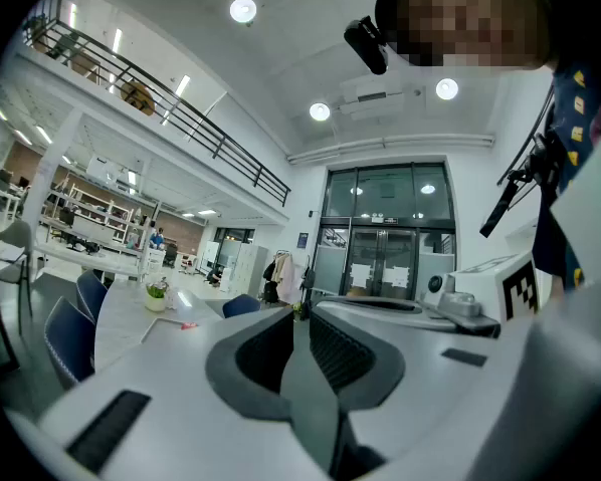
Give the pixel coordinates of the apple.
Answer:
(187,325)

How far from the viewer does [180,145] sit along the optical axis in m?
1.980

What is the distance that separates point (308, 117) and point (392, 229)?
4.019 metres

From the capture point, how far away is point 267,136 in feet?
13.540

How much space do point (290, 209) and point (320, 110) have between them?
9.870 ft

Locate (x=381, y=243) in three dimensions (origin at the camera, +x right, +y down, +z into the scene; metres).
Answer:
(2.032, 0.083, 3.562)

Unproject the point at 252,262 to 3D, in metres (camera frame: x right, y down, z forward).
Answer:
(-1.447, 0.675, 4.481)

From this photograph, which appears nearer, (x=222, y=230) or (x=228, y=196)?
(x=228, y=196)

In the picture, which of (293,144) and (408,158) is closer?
(408,158)

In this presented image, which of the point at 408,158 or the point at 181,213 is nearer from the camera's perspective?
the point at 408,158

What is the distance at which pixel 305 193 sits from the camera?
480.3 cm

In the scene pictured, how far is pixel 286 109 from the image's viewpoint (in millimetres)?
3618

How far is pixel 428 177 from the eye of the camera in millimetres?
3223

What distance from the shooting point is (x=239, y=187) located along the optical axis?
3.279 m

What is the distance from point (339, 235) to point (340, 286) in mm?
1417

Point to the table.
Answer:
(127, 327)

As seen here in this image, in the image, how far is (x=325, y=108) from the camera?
3093mm

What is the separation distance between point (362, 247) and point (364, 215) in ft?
2.974

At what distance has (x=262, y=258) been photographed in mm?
4714
